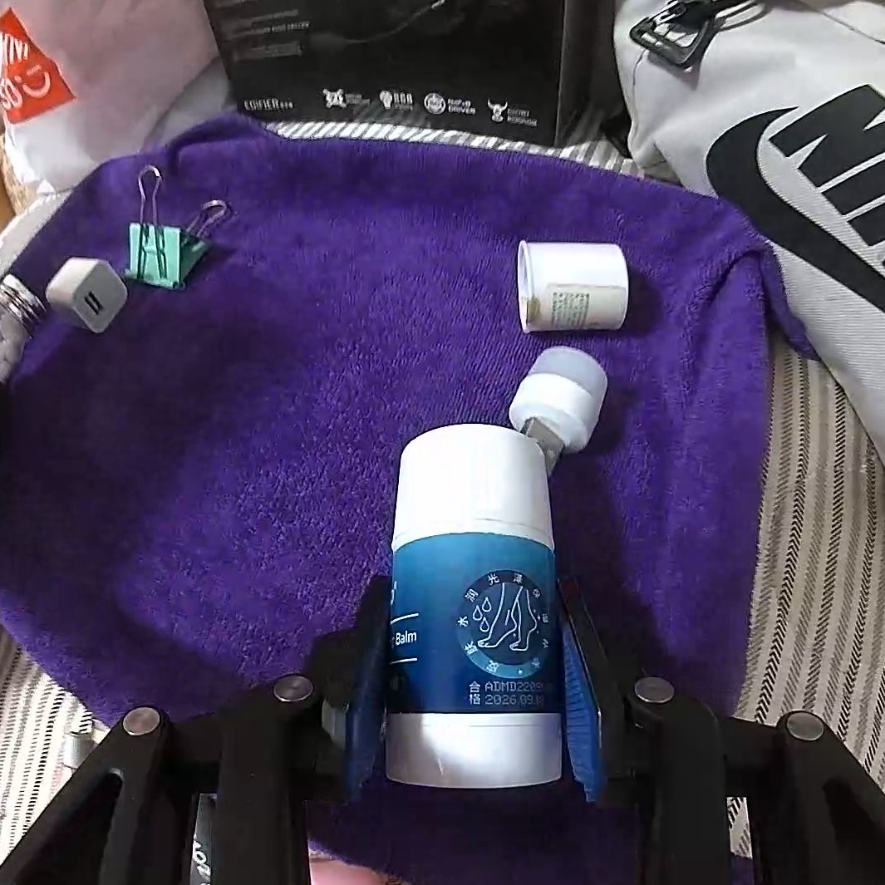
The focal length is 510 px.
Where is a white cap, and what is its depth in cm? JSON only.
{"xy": [573, 286], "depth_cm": 14.3}
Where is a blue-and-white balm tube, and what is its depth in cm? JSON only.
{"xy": [474, 612], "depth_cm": 9.2}
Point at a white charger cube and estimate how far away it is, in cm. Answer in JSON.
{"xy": [87, 294], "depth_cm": 16.7}
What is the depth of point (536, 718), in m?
0.086
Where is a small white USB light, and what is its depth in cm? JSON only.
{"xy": [559, 400], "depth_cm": 12.9}
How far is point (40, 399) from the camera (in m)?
0.166
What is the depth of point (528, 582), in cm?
9.7
